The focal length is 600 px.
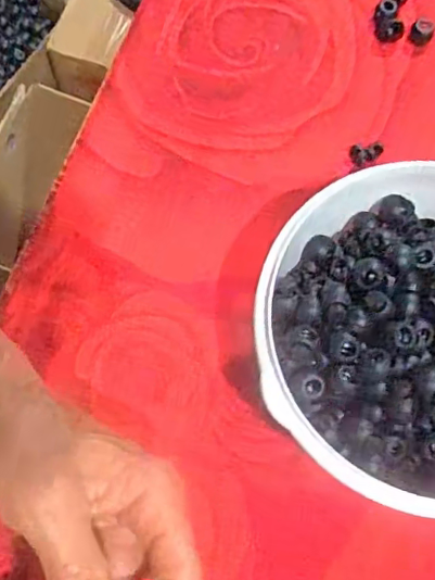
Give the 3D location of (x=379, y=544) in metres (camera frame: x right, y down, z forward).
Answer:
(0.083, 0.131, 0.300)

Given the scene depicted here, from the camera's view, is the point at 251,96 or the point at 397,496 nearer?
the point at 397,496

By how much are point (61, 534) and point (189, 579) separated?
0.155 feet

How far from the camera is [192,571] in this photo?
209mm

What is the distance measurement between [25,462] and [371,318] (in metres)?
0.163

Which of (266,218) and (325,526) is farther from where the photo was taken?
(266,218)

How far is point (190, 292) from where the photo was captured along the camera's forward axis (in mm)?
346

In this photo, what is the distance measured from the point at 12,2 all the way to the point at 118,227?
0.583 meters

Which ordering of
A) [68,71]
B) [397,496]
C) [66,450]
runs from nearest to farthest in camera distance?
[66,450]
[397,496]
[68,71]

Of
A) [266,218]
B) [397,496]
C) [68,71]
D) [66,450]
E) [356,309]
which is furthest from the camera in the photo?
[68,71]

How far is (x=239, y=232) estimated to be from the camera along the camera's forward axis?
362mm

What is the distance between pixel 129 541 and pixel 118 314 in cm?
13.7

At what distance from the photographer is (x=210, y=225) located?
363 mm

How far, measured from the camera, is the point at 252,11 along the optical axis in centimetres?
41.6

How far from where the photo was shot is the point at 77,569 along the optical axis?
8.00 inches

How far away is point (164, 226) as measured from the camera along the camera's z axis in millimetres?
362

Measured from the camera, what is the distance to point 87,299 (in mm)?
346

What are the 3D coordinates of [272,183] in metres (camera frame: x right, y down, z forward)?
(0.034, -0.064, 0.375)

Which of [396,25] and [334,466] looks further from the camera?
[396,25]

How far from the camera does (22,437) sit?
22.3 cm

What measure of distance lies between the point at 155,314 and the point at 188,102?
0.143 metres

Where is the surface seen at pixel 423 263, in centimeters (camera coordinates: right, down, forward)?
(10.0, -1.2, 29.2)

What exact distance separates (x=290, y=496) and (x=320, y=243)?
0.433 feet
